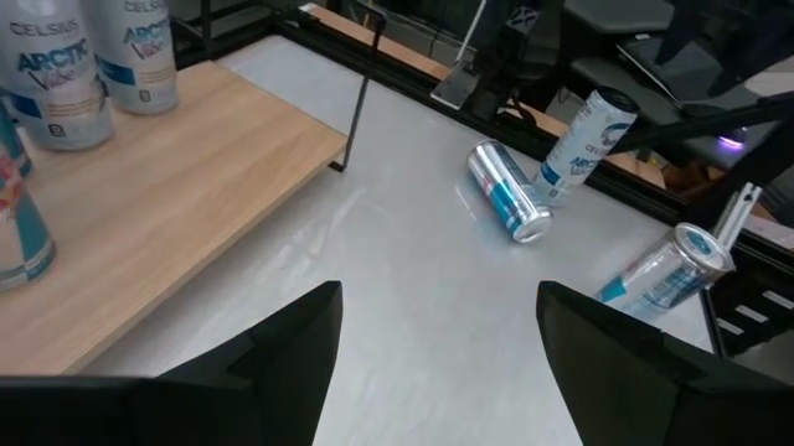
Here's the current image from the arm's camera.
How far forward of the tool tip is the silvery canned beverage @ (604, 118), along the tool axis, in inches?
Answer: Approx. 14.6 inches
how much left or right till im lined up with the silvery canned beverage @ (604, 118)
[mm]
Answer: 219 millimetres right
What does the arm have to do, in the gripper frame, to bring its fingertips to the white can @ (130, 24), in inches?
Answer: 8.6 inches left, then 3.9 inches up, then 9.6 inches forward
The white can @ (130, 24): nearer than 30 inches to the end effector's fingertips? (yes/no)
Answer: Yes
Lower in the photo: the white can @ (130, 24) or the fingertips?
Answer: The fingertips
